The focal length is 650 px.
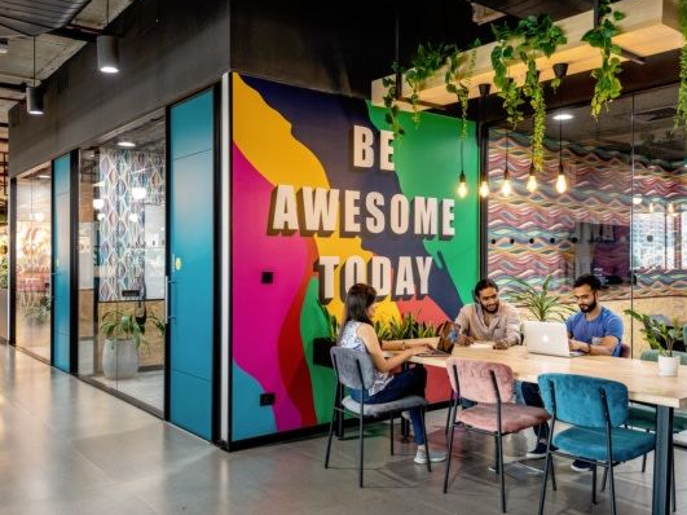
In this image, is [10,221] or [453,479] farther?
[10,221]

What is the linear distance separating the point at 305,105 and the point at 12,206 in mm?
7856

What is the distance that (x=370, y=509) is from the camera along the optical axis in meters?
3.88

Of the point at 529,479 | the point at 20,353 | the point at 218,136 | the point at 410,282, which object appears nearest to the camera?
the point at 529,479

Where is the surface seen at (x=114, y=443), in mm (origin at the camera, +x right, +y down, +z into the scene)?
(-1872, 1520, 5322)

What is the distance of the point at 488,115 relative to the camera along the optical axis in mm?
6734

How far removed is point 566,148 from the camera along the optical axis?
631 cm

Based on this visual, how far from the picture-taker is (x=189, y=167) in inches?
225

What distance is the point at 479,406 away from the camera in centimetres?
433

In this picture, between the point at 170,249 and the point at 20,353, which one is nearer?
the point at 170,249

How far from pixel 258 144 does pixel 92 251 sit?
3.80m

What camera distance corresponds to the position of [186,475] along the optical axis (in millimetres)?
4517

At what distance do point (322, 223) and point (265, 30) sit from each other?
5.39 ft

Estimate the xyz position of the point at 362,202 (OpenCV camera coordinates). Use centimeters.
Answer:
(18, -50, 595)

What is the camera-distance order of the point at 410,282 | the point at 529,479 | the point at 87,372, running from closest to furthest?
the point at 529,479, the point at 410,282, the point at 87,372

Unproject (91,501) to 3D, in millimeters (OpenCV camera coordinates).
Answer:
(-1571, 1520, 4053)

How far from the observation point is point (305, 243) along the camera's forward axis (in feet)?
18.2

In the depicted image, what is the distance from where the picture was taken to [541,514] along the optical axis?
138 inches

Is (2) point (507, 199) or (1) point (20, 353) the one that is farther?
(1) point (20, 353)

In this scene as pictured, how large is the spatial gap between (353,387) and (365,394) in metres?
0.10

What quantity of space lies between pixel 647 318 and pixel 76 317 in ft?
22.8

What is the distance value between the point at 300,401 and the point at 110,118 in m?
3.89

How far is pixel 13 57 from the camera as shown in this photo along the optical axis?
325 inches
